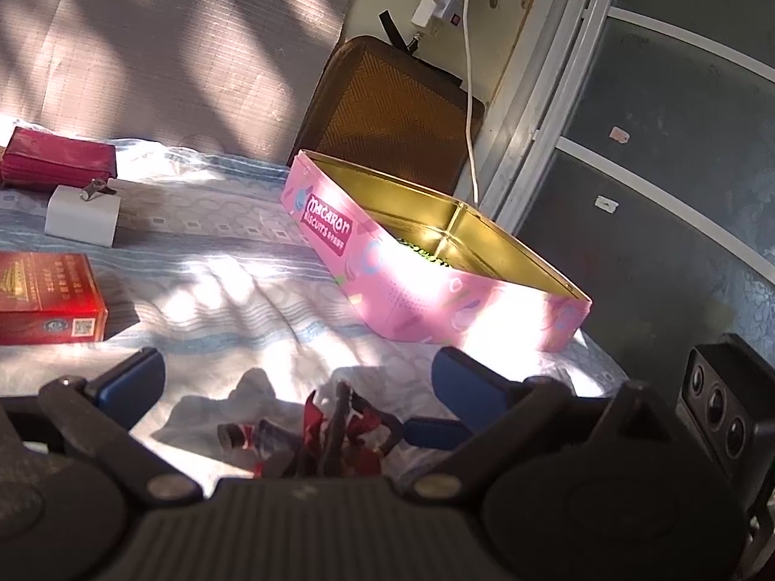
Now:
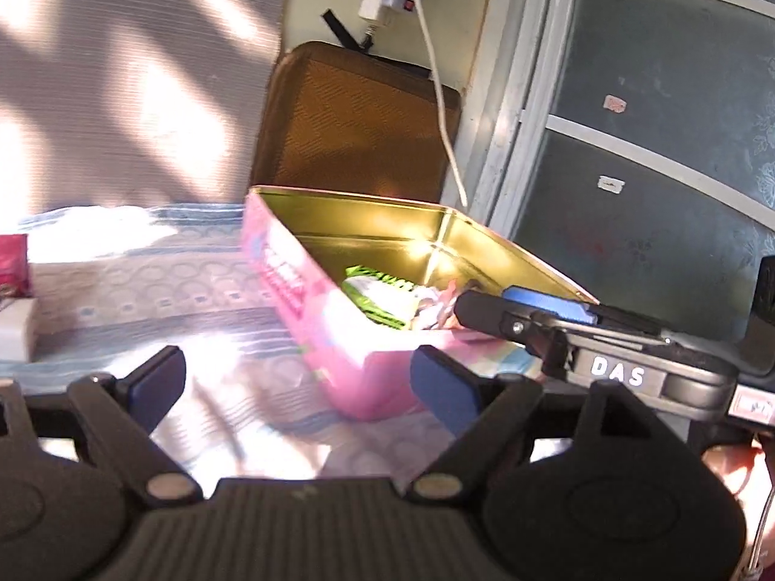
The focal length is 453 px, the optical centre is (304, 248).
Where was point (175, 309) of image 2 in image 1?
[233, 233]
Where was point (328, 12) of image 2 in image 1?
[385, 13]
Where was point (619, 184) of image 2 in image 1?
[613, 205]
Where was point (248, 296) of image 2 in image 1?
[291, 236]
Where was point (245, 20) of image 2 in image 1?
[315, 6]
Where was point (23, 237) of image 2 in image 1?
[111, 147]
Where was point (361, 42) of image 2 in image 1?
[408, 45]
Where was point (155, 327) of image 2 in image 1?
[218, 242]
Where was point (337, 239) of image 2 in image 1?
hidden
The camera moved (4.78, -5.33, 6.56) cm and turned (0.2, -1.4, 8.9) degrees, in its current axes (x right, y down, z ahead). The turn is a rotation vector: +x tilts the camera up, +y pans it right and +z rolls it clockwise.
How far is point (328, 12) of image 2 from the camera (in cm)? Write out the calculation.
Match in image 1: (385, 13)
Lens distortion: too large to triangulate
Estimated depth ≈ 52.9 cm
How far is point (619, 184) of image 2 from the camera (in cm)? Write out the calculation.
Match in image 1: (613, 205)
Lens distortion: too large to triangulate
Estimated depth ≈ 52.2 cm
